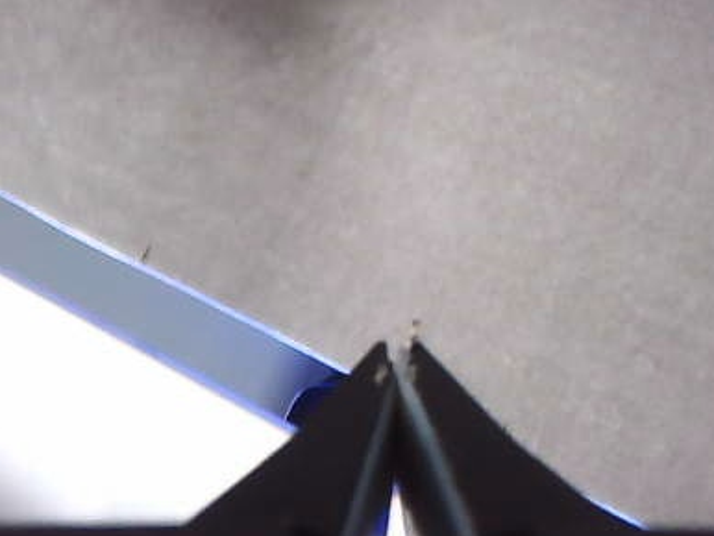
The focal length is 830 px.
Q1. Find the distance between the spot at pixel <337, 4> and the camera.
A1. About 442 millimeters.

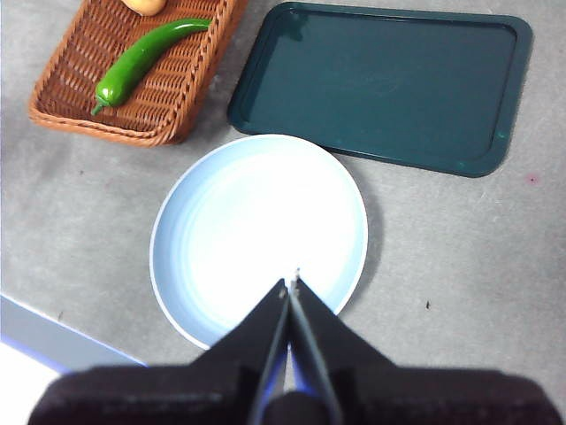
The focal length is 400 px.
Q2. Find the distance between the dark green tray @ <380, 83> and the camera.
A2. About 385 millimeters.

